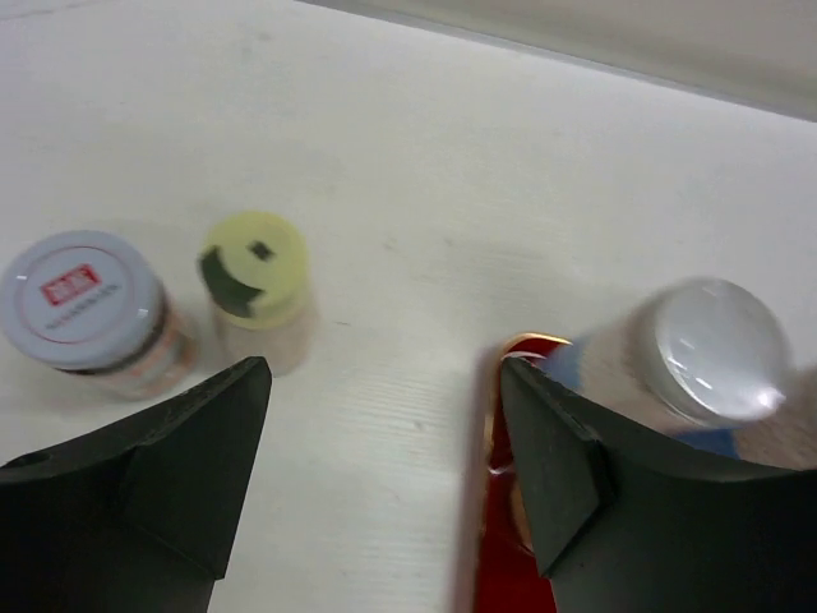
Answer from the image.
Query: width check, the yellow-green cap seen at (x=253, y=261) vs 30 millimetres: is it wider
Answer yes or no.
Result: Yes
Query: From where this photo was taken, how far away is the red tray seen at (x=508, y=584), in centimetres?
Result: 29 centimetres from the camera.
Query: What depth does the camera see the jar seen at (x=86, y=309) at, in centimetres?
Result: Roughly 21 centimetres.
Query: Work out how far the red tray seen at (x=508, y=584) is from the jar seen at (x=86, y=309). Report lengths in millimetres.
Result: The distance is about 268 millimetres.
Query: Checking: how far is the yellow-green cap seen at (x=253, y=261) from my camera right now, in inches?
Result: The depth is 9 inches.
